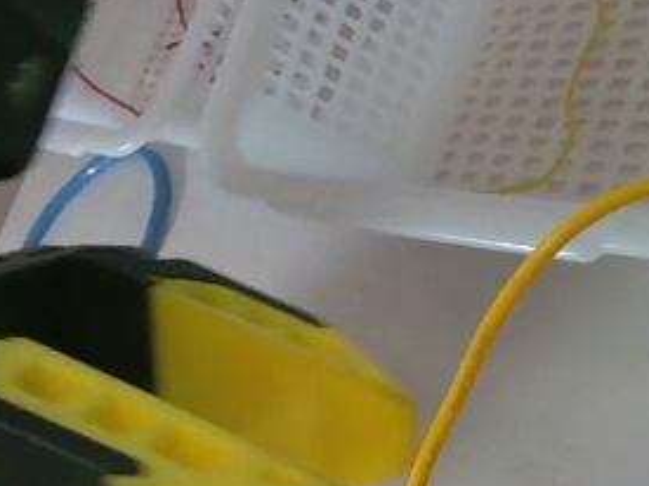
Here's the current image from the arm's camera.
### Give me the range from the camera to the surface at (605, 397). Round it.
35 centimetres.

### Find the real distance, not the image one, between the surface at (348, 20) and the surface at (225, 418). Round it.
28 centimetres.

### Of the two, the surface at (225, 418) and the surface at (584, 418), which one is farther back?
The surface at (584, 418).

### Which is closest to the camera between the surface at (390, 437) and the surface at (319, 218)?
The surface at (390, 437).

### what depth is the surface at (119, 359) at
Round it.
20 centimetres.

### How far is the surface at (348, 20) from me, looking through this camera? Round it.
43 centimetres.

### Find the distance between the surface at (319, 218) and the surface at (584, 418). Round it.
13 centimetres.

